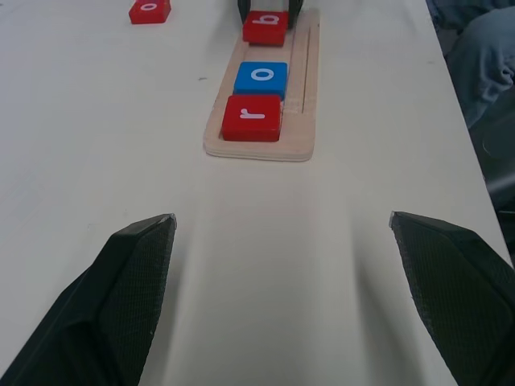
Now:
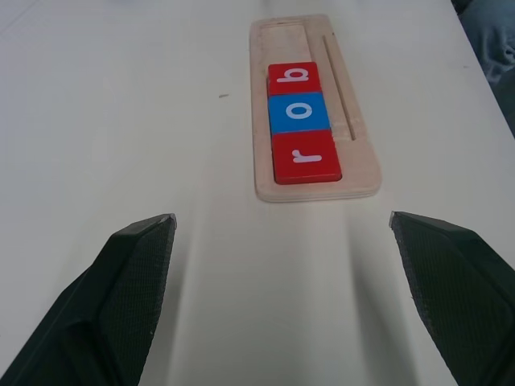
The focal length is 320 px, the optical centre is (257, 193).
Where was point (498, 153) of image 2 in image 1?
[436, 136]
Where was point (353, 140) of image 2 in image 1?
[301, 113]
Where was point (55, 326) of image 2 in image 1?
on the gripper
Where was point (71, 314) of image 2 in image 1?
on the gripper
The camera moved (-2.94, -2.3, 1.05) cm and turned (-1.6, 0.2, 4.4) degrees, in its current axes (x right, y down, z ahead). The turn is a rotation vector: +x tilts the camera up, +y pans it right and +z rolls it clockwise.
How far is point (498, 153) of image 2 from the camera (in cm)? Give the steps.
Same point in image 1: (436, 136)
Lens distortion: small
With the camera's turn undone = (436, 136) rotated by (1.6, -0.2, -4.4) degrees = (430, 113)
Parallax in x = 430 - 498 = -68 px
Pixels from centre = 430 - 257 = 173 px
Depth = (focal length * move right - pixels from centre * move ahead) / parallax = (320 * (-2.94) - 173 * 1.05) / (-68) = (-940.8 - 181.65) / (-68) = -1122.45 / (-68) = 16.5 cm
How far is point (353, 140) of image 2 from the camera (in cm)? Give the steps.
Same point in image 1: (301, 113)
Lens distortion: small
With the camera's turn undone = (301, 113) rotated by (1.6, -0.2, -4.4) degrees = (294, 100)
Parallax in x = 294 - 353 = -59 px
Pixels from centre = 294 - 257 = 37 px
Depth = (focal length * move right - pixels from centre * move ahead) / parallax = (320 * (-2.94) - 37 * 1.05) / (-59) = (-940.8 - 38.85) / (-59) = -979.65 / (-59) = 16.6 cm
